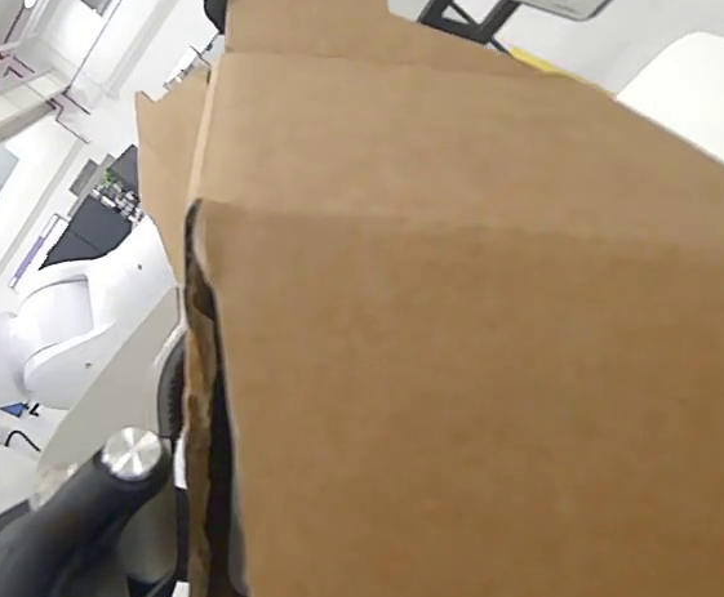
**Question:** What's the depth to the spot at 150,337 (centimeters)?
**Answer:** Approximately 10.5 cm.

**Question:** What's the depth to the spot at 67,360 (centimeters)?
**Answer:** Approximately 45.7 cm.

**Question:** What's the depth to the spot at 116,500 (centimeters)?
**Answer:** Approximately 7.4 cm.

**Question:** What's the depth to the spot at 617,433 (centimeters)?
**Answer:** Approximately 6.1 cm.

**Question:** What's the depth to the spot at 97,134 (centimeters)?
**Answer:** Approximately 571.3 cm.

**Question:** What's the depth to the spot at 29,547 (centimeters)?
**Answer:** Approximately 6.5 cm.

